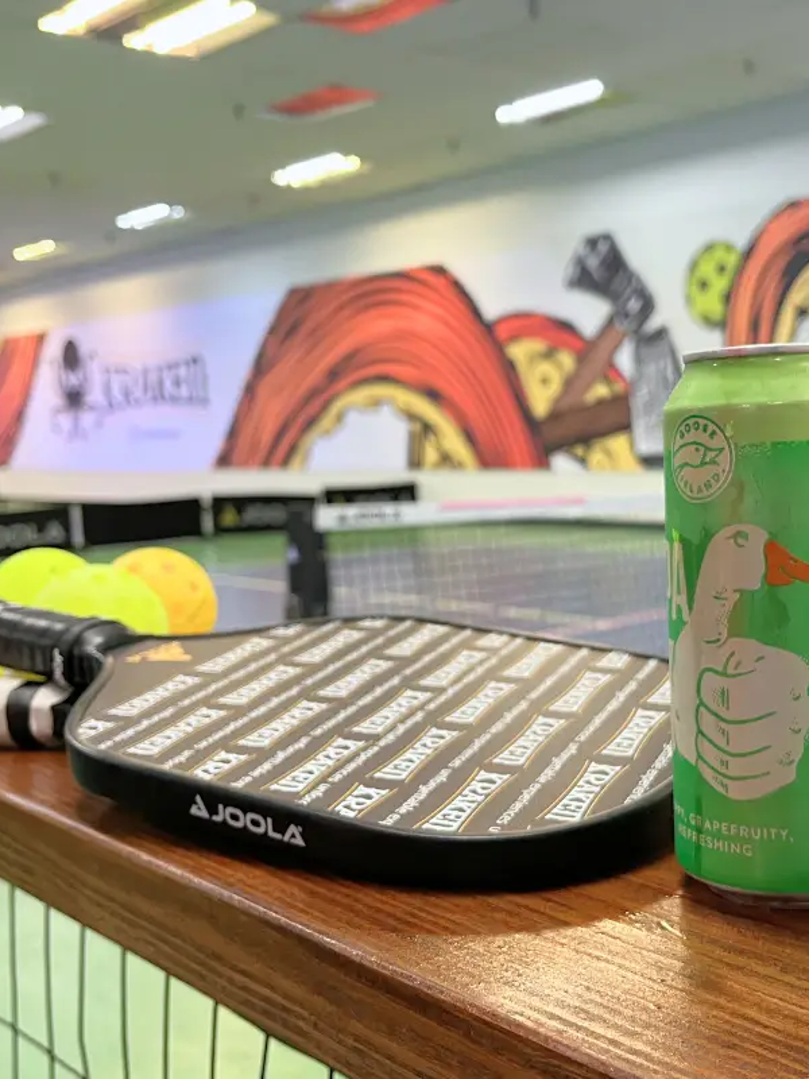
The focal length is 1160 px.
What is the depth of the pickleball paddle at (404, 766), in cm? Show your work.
Endpoints: (69, 751), (672, 751)
Real span ≈ 33.9 cm
Span in the image = 672 - 69 = 603 px
Distance = focal length × real span / span in the image = 1160 × 33.9 / 603 = 65.2 cm
